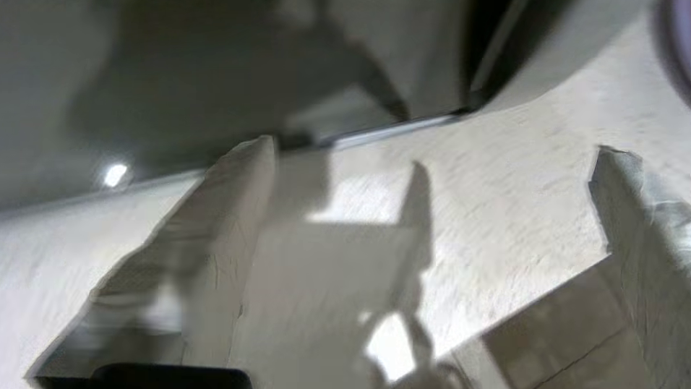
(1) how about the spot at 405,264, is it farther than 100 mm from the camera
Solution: yes
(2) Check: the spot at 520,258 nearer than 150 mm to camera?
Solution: no
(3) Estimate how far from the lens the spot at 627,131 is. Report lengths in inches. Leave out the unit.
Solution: 11.7
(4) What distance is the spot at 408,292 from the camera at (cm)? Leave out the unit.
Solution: 27.5
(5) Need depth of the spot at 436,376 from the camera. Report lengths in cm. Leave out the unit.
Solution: 26.6
